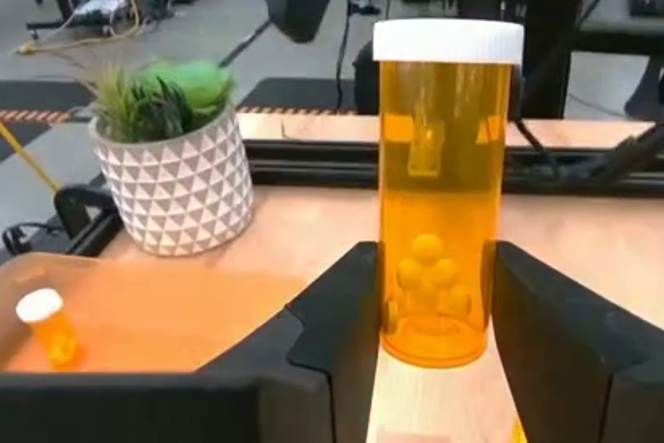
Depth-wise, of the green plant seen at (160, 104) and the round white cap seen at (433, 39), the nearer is the round white cap.
